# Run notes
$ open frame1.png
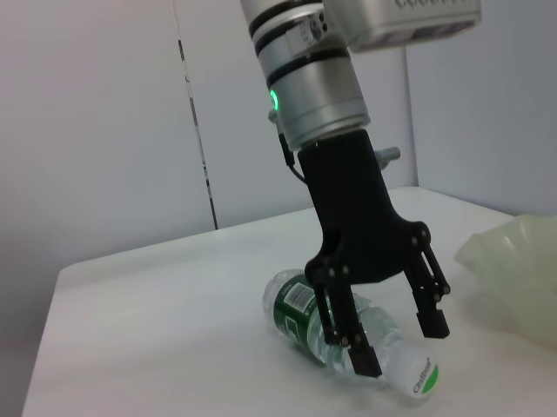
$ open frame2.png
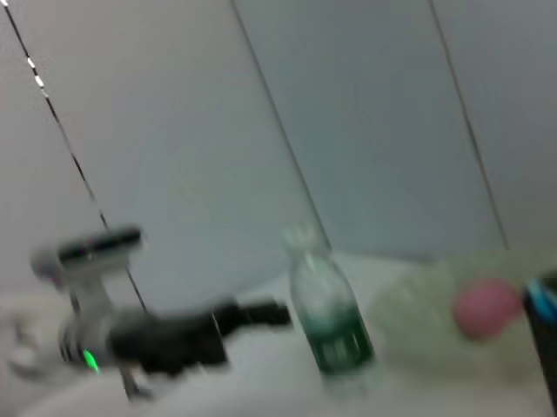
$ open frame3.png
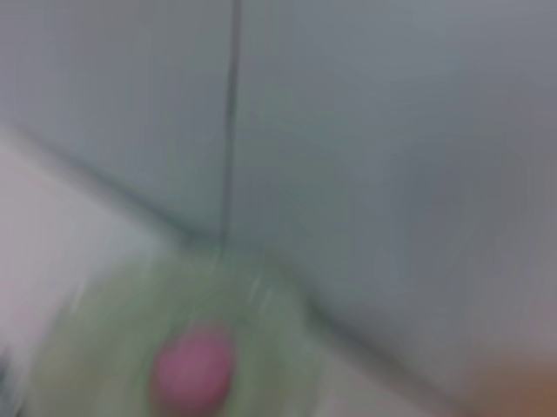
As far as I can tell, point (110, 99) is 52.9cm from the camera.
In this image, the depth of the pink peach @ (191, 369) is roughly 42.3cm.
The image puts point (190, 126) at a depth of 48.6cm.
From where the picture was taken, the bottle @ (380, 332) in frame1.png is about 37.8cm away.
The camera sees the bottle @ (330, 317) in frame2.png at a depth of 50.0cm.
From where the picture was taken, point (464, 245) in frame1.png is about 49.7cm away.
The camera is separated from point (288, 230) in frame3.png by 47.5cm.
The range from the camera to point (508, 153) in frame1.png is 70.0cm.
